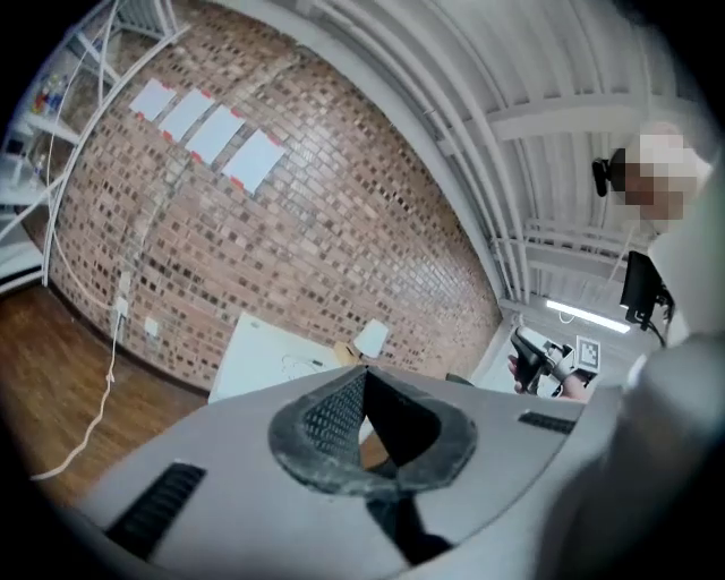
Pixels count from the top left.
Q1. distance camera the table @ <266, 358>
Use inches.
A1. 26.4in

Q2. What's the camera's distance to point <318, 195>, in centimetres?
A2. 93.1cm

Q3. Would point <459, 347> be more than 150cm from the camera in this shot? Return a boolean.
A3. True

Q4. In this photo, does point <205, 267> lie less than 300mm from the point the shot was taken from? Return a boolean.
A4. False

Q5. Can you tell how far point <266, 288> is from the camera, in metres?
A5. 0.923m

